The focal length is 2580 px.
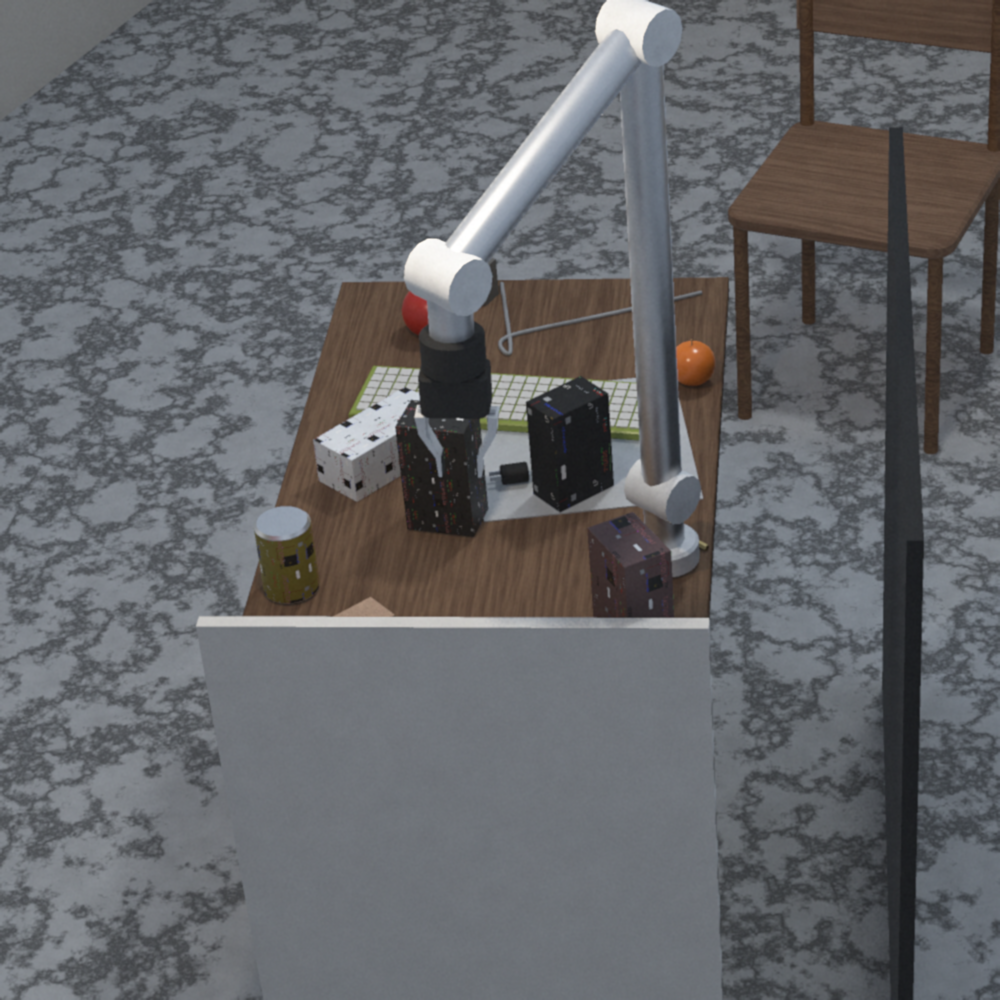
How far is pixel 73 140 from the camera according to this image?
6.336 metres

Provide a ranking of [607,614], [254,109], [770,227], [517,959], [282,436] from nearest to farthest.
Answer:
[607,614]
[517,959]
[770,227]
[282,436]
[254,109]

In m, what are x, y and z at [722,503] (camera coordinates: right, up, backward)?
(0.420, -0.007, -4.874)

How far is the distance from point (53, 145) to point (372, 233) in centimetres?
97.7

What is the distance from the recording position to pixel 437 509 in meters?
3.438

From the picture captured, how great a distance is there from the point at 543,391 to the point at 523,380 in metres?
0.043

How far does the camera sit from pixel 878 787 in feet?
13.753

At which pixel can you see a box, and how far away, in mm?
(629, 570), 3085 mm

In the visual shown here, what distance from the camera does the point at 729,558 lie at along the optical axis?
15.521 ft

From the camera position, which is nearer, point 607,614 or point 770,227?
point 607,614

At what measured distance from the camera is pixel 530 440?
346.5cm

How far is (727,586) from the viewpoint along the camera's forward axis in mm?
4662

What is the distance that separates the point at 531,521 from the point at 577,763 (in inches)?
15.73

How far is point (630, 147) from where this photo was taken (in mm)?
3009

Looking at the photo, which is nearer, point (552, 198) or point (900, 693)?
point (900, 693)

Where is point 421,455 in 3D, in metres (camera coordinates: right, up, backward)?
(-0.103, 0.059, -3.393)

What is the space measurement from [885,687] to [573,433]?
3.135 ft

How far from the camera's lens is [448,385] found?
9.579 feet
